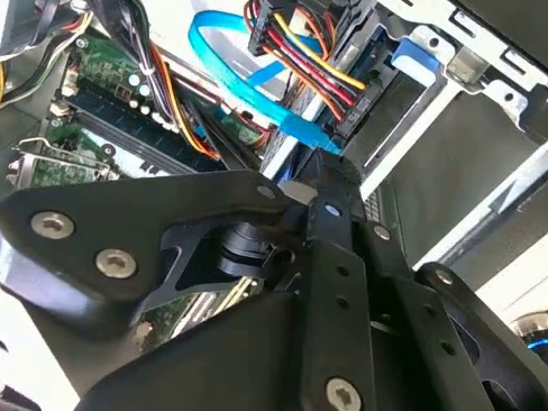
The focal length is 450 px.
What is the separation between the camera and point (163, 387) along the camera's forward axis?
6.3 cm

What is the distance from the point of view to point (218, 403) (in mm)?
65

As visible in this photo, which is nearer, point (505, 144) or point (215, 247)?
point (215, 247)

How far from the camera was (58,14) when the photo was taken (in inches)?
10.87

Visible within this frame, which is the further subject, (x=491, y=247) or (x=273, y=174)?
(x=273, y=174)

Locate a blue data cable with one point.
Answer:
(208, 54)

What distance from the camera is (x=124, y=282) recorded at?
7.4cm

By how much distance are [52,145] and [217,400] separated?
1.133 ft

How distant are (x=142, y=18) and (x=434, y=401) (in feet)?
0.809

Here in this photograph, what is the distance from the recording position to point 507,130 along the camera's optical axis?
8.23 inches

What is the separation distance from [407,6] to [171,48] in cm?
23.1

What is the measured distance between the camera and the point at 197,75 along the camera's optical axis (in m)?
0.296

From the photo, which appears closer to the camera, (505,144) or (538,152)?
(538,152)

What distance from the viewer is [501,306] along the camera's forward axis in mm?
426

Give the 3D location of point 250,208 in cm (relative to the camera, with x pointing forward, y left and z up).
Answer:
(11.1, 0.6, -0.1)

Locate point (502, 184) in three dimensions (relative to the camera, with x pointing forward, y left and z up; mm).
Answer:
(171, -91, 8)

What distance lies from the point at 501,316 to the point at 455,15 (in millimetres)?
383

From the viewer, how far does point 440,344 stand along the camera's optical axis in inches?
3.40
